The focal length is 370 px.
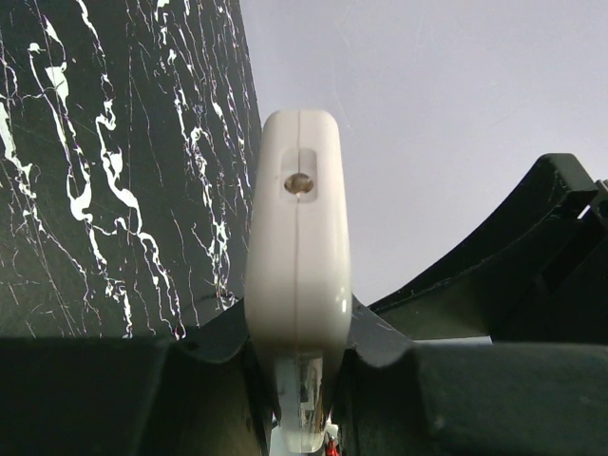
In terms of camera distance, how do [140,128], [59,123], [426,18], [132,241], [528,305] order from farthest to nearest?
[426,18] → [140,128] → [132,241] → [59,123] → [528,305]

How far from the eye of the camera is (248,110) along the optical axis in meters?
0.576

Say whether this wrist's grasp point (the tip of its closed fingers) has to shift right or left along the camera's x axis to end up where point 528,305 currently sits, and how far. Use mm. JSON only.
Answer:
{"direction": "right", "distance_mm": 96}

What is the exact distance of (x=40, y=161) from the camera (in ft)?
0.675

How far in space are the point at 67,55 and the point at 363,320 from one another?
25.3 centimetres

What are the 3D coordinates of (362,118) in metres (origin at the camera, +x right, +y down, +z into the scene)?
(0.102, -0.204, 0.665)

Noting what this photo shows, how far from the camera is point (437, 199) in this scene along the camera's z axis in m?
0.691

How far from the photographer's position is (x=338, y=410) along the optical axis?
76 millimetres

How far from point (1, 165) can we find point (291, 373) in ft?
0.657

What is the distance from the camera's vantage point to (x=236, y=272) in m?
0.474

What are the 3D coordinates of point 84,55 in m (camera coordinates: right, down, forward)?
(-0.148, -0.118, 0.245)

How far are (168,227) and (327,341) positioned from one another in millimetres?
299

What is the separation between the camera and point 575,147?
2.064ft

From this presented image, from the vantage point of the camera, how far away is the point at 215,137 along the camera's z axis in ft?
1.450

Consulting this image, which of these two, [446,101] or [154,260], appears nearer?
[154,260]

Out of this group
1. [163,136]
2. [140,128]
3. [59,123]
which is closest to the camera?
[59,123]

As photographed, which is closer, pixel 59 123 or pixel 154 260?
pixel 59 123

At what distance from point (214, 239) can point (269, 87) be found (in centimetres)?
35.9

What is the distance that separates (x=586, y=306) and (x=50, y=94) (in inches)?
11.19

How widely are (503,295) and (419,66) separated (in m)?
0.570

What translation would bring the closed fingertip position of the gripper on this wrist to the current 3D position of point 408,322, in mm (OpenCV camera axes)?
(49, 23, 21)

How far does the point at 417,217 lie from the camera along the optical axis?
70.8cm

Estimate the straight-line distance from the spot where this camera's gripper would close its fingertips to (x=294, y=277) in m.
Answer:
0.095

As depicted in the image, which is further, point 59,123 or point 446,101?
point 446,101

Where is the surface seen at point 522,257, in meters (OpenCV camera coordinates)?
(0.081, 0.010, 0.138)

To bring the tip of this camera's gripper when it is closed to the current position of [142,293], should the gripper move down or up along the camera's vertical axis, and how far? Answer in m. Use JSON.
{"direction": "down", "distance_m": 0.028}

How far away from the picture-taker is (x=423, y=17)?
601 mm
